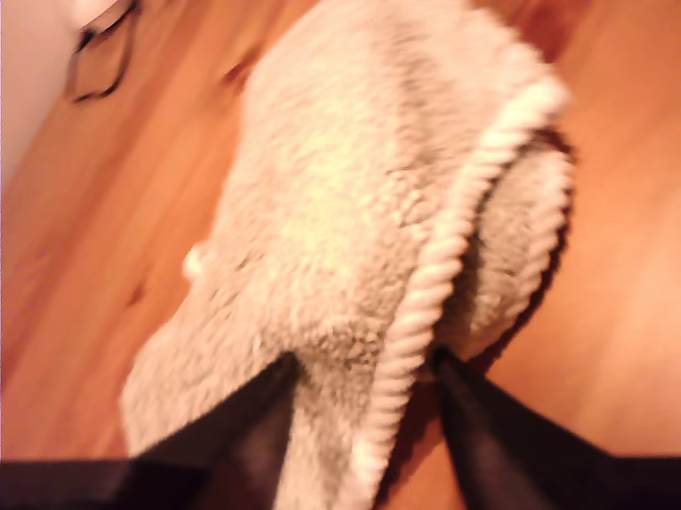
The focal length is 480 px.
[request] Please report the distance between the lens and the spot at (316, 347).
[reply] 12.0 centimeters
[request] Camera-to-spot at (541, 304) range?
[reply] 14.3 centimeters
[request] What distance is there between the spot at (541, 304) and the tea towel located at (351, 213)?
[reply] 6.5 centimeters
[request] closest to cam between the spot at (270, 149) and the tea towel located at (351, 213)?
[reply] the tea towel located at (351, 213)
[request] How much distance separates the camera from the spot at (39, 37)?
[reply] 47.9 centimeters
[request] Distance to the spot at (263, 97) exceeds distance to the spot at (405, 151) by how much?
[reply] 4.8 centimeters
[request] What's the distance to the spot at (415, 248) from the camera position?
[reply] 11.3 centimeters
[request] how far away is the spot at (270, 149) from the spot at (415, 248)
[reply] 6.8 centimeters
